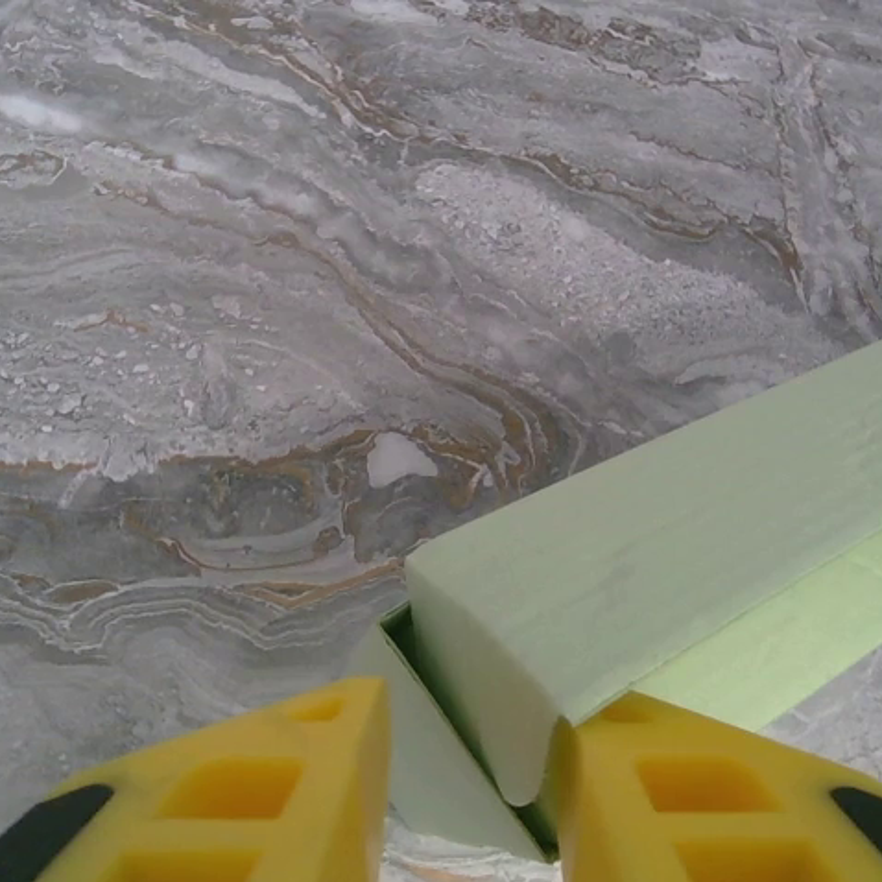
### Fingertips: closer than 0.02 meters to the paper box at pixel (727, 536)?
no

